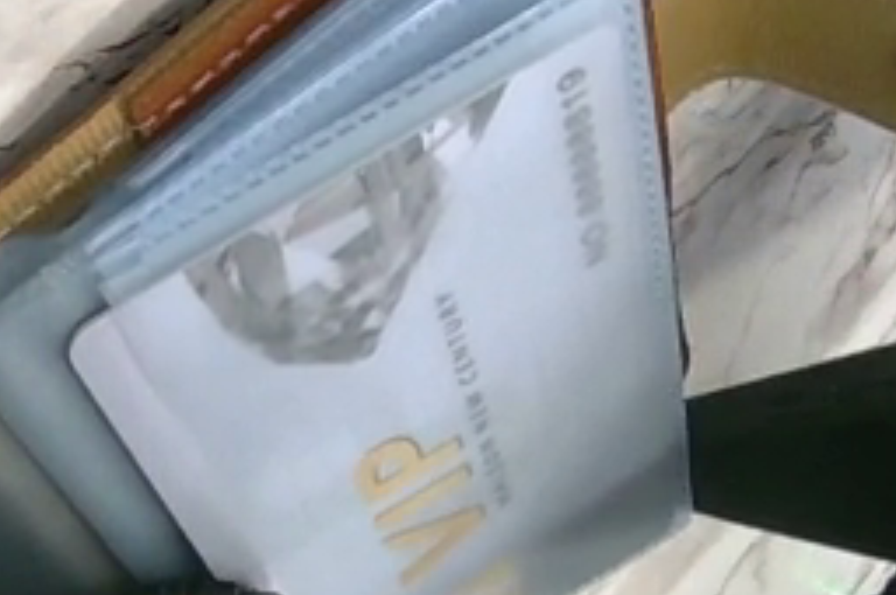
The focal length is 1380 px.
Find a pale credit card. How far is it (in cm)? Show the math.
Location: (397, 404)
Opposite edges: (196, 545), (662, 234)
Apparent size = √((662 - 196)² + (545 - 234)²) = 560 px
Real size ≈ 5.6 cm
Distance from the camera = focal length × real size / apparent size = 1380 × 5.6 / 560 = 13.8 cm
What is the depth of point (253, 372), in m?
0.12
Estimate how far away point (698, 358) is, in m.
0.22
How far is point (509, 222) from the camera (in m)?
0.13
